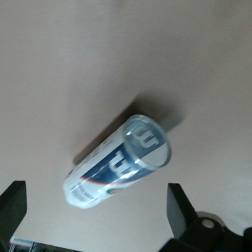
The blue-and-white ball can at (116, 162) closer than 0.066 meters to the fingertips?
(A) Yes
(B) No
(B) No
